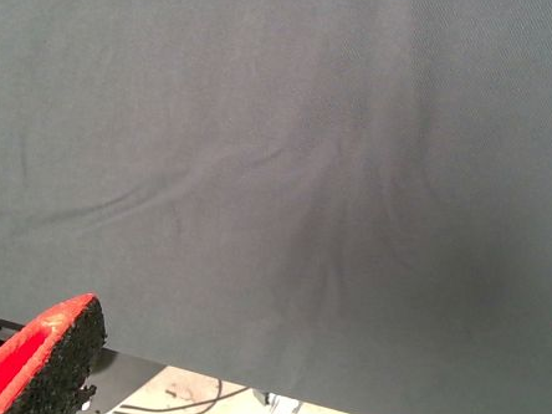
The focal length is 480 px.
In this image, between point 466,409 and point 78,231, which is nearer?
point 78,231

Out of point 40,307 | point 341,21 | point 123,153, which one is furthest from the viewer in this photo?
point 40,307

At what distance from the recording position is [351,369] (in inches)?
10.47

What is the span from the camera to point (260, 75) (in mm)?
216

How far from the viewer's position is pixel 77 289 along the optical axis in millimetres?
255

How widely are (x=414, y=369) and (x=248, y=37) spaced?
0.195 metres

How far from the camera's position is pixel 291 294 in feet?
0.827

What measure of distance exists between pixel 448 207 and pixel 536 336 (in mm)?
93

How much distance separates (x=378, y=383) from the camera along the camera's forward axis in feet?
0.880

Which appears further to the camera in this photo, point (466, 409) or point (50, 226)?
point (466, 409)

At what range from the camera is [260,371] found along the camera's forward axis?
268 mm

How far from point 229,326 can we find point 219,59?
13.8 cm

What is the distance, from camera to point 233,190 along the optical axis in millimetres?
235

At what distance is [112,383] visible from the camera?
94.2 cm

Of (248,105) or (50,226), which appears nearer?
(248,105)

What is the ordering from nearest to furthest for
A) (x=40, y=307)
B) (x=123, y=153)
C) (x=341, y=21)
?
(x=341, y=21)
(x=123, y=153)
(x=40, y=307)

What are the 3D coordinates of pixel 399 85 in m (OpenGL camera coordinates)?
(0.056, 0.056, -0.215)

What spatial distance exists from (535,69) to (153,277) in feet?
0.692

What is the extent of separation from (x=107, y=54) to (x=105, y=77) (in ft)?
0.035

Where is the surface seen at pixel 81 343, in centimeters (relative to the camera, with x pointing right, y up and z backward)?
(-3.6, -2.5, -8.9)

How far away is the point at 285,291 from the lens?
0.825ft

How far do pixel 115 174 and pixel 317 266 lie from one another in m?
0.110

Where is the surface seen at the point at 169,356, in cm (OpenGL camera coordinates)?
(-5.8, -8.2, -26.7)
